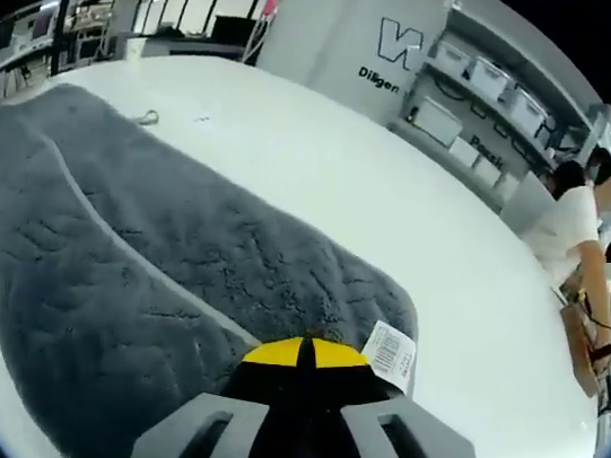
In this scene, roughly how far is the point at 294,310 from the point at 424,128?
2.043 m

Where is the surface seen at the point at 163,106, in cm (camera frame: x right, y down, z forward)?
(-21.0, -18.3, 27.5)

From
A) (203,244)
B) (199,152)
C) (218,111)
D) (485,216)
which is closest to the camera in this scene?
(203,244)

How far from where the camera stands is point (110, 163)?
14.4cm

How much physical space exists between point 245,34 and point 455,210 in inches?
135.59

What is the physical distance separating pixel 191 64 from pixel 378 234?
2.539 feet

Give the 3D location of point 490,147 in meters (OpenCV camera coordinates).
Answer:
(1.795, -0.790, 1.699)

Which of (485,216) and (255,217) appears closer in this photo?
(255,217)

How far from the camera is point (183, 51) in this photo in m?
1.557

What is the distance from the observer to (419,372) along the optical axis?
0.130 meters

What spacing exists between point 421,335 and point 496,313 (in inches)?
6.59

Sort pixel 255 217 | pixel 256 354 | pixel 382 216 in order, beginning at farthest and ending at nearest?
pixel 382 216
pixel 255 217
pixel 256 354

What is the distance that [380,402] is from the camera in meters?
0.061

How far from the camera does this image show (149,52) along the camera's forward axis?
4.644 ft

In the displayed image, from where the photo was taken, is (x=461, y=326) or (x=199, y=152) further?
(x=199, y=152)

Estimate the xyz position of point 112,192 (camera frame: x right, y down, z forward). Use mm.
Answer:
(-133, -26, 124)

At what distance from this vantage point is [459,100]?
5.481ft

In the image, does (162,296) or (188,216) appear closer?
(162,296)

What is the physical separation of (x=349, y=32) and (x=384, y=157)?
90.51 inches

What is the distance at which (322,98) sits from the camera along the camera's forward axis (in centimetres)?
67.9

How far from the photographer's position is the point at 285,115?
40.3cm

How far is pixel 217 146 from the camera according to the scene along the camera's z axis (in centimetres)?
23.9

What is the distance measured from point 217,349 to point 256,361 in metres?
0.024
